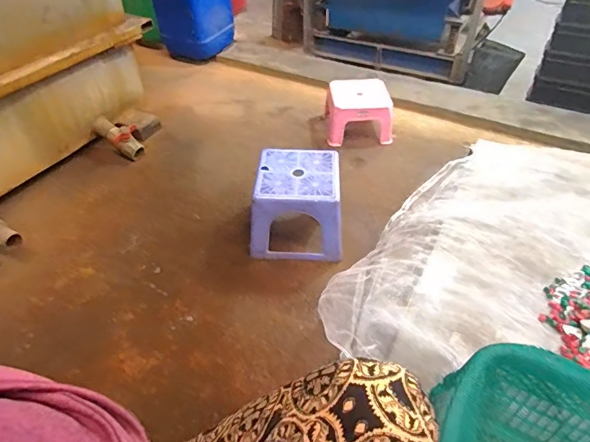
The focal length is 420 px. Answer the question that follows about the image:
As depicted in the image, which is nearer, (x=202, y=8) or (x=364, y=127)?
(x=364, y=127)

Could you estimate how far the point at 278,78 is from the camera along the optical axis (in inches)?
79.60

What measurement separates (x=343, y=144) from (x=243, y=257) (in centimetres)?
67.7

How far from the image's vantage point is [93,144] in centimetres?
157.2

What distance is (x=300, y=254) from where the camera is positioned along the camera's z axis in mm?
1172

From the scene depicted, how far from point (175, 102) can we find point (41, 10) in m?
0.628

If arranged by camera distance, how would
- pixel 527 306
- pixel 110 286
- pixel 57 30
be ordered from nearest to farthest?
pixel 527 306, pixel 110 286, pixel 57 30

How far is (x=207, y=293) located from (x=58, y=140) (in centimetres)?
81.1

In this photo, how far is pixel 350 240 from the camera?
4.033 feet

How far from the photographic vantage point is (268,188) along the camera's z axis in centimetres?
106.5

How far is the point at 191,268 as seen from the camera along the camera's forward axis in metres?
1.122

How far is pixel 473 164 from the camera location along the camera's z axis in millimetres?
1236

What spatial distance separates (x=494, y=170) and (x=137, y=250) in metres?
1.056

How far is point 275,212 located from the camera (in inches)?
41.63

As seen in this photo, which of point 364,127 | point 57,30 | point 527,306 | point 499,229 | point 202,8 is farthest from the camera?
point 202,8

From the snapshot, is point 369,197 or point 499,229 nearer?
point 499,229

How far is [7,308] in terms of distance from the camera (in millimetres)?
1052

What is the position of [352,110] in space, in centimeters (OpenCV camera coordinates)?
(20.7, -39.6, 149.3)

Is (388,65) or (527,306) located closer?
(527,306)

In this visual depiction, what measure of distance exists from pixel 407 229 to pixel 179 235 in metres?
0.644

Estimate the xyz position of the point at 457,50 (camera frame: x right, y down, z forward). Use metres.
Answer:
(0.796, -0.838, 2.047)

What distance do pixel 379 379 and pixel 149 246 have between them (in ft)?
3.290

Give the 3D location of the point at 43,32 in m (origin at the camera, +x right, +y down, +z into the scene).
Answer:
(-0.748, -0.561, 1.244)
